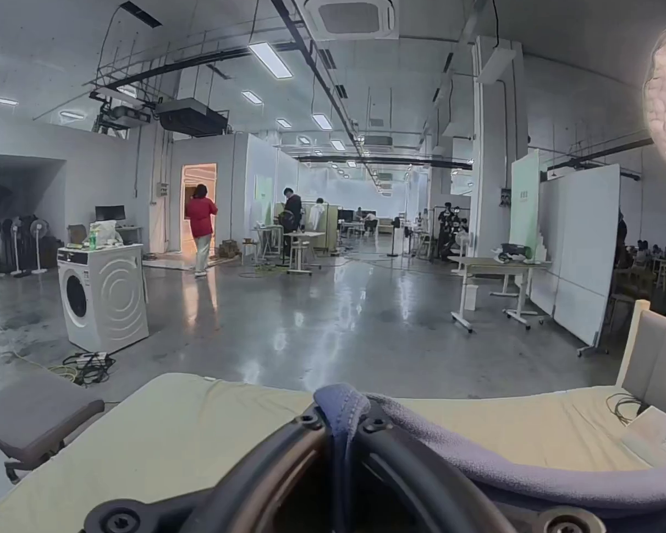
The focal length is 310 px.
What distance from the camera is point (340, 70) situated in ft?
22.120

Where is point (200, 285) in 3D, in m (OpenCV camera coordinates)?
(-2.068, 0.297, 4.606)

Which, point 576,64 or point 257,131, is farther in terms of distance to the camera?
point 257,131

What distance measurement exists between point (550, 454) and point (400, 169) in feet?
23.306

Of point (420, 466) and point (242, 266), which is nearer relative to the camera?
point (420, 466)

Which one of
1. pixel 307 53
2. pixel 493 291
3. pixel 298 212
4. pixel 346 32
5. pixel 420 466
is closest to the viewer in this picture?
pixel 420 466

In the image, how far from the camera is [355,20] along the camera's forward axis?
2.679 m

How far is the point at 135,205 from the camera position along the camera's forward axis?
6.620m

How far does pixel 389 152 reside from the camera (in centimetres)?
730.0

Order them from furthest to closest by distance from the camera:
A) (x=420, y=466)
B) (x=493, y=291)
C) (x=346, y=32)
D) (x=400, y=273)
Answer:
(x=400, y=273)
(x=493, y=291)
(x=346, y=32)
(x=420, y=466)

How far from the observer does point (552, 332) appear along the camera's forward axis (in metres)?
2.853

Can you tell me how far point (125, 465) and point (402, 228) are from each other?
22.738ft

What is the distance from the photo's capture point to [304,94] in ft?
22.657

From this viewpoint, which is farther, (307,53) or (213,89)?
(213,89)

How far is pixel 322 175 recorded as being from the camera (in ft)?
23.803

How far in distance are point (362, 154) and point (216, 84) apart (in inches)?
156.73

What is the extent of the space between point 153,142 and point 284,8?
517.5 centimetres

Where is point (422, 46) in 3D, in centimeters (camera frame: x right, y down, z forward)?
(182.4, -471.2, 540.5)

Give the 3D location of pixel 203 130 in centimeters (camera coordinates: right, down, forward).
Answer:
(-316.3, -326.0, 672.7)

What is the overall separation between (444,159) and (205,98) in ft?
19.268

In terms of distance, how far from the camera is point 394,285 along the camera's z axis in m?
5.061

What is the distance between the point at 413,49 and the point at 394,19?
377.0 cm

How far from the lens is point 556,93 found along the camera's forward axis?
16.673ft
